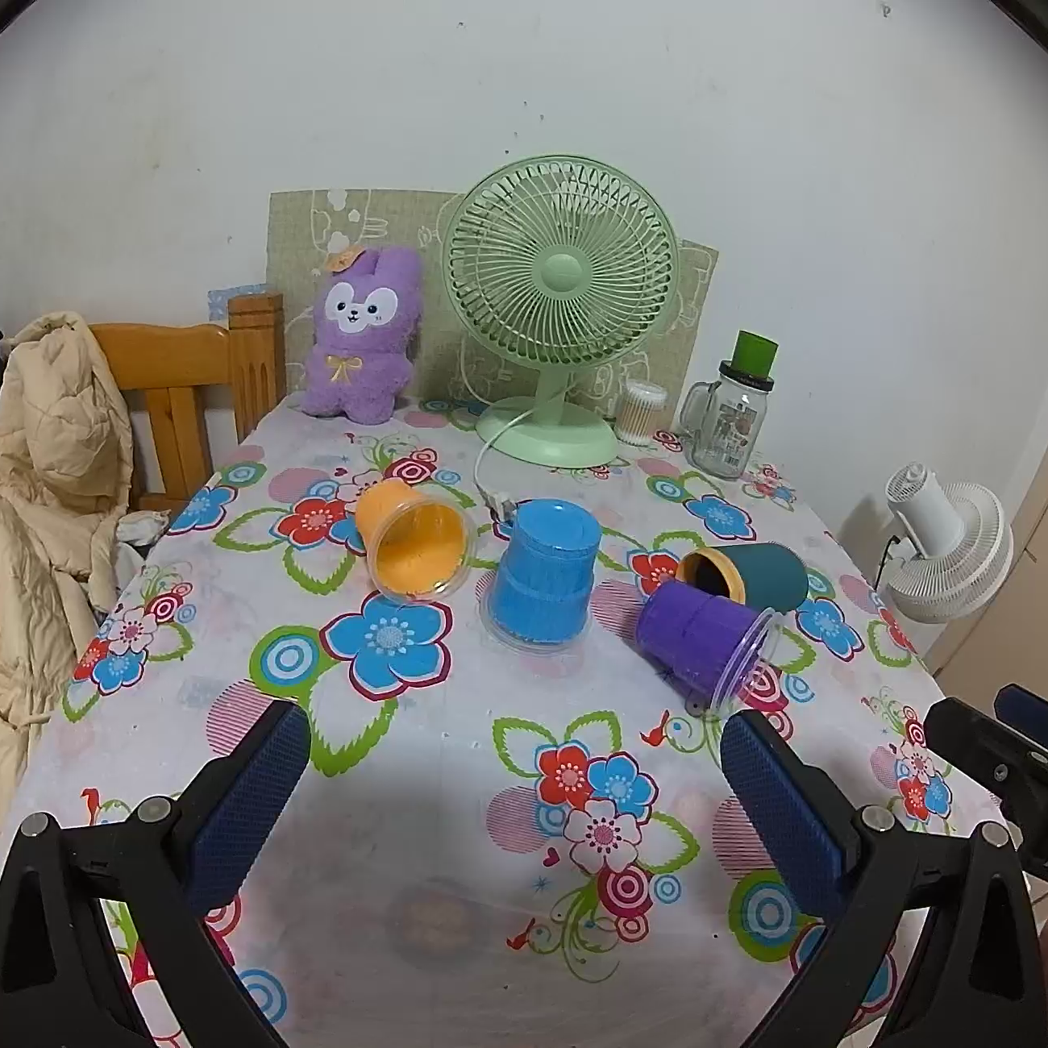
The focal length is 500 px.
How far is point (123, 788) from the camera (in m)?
0.19
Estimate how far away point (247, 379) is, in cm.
56.6
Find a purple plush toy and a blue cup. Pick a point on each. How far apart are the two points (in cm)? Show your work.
Purple plush toy: at (363, 339), depth ≈ 50.8 cm
Blue cup: at (543, 577), depth ≈ 29.2 cm
Gap in the image plane ≈ 32.2 cm
Depth gap = 50.8 − 29.2 = 21.6 cm
Distance = √(gap in the image plane² + depth gap²) = √(32.2² + 21.6²) = 38.8 cm
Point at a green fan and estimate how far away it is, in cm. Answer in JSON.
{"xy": [559, 307], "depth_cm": 39.9}
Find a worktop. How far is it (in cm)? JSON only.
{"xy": [426, 767], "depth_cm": 24.4}
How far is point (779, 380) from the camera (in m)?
0.65
